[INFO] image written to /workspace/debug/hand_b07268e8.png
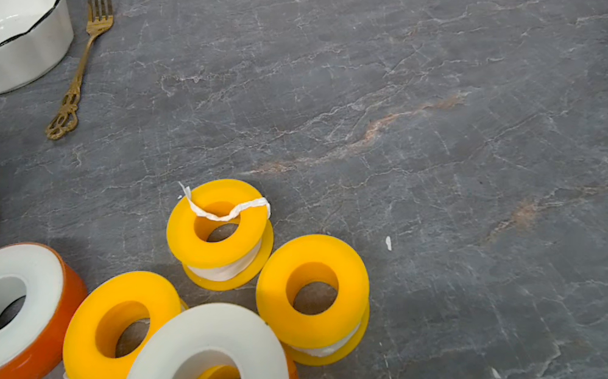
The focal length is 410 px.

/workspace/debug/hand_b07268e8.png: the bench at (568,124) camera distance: 28.1 cm
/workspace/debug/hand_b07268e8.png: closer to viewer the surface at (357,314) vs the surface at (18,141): The surface at (357,314)
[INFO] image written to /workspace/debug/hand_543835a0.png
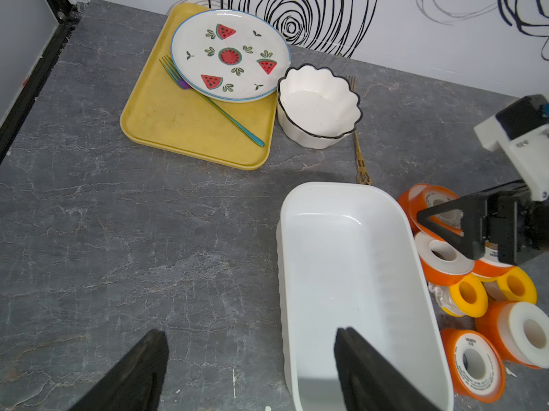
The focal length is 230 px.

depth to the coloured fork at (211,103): 37.0 cm
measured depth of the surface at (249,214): 32.5 cm
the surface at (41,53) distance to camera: 38.2 cm
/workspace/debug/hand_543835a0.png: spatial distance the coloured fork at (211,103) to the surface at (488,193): 37.1 cm
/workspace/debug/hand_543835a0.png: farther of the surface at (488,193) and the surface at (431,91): The surface at (431,91)
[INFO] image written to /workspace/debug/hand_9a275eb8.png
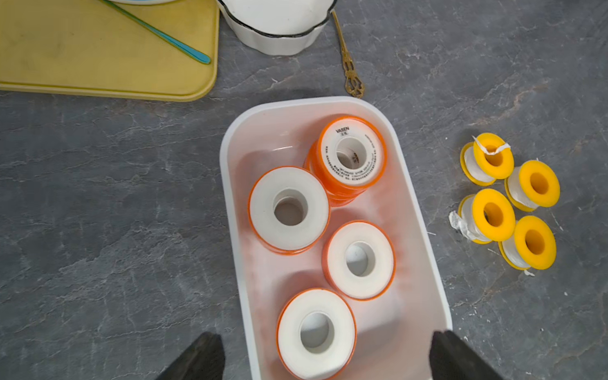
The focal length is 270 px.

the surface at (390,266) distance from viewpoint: 26.5 cm
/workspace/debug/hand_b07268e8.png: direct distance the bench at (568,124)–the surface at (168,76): 32.3 cm
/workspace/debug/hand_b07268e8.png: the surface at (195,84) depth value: 35.2 cm
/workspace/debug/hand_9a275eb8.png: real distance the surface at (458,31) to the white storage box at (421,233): 33.4 cm
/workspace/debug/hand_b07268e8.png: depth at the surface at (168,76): 36.4 cm
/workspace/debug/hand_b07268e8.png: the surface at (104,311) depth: 21.8 cm
